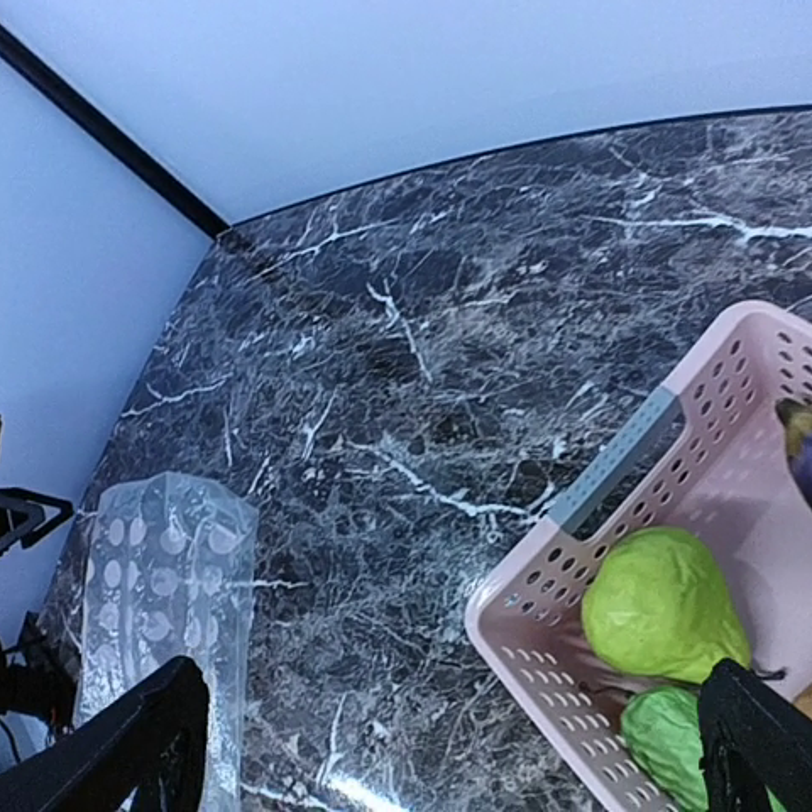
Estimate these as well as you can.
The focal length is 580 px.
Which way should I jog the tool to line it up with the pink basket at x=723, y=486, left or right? Right, as far as I can tell.
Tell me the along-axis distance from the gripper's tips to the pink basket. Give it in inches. The pink basket: 7.3 inches.
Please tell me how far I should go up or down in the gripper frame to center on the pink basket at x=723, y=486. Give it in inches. It's 3.1 inches down in the gripper's frame.
